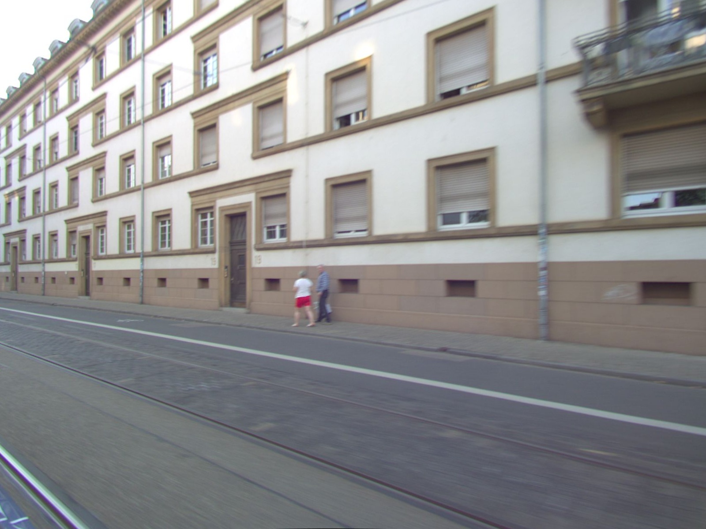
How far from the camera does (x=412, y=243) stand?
1158 centimetres

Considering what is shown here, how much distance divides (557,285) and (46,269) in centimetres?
3210

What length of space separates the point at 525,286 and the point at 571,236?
1.38 meters

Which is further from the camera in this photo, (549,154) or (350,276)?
(350,276)

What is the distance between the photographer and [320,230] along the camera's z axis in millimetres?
13622

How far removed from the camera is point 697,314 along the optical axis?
807 cm

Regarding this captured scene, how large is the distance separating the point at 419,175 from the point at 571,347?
5317 millimetres

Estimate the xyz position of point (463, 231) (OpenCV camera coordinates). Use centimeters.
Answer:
(261, -76, 1062)

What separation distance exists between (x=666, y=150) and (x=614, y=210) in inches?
52.5

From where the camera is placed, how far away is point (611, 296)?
8.89m

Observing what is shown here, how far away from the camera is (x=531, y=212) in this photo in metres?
9.79

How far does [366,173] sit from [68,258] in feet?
76.6

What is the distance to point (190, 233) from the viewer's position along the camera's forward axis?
18091 millimetres

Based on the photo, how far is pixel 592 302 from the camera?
9.06 meters

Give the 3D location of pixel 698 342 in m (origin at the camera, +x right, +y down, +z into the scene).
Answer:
(6.06, 1.34, 8.04)

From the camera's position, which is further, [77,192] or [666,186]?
[77,192]

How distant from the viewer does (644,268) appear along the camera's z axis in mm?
8548

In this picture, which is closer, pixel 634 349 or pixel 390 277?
pixel 634 349

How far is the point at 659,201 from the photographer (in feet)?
28.6

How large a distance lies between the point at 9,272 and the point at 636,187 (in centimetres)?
4254

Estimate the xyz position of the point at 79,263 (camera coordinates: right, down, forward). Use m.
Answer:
(-16.32, -0.05, 25.54)

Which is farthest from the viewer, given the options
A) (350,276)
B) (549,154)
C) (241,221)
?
(241,221)

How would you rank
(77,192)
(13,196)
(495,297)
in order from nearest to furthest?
(495,297)
(77,192)
(13,196)
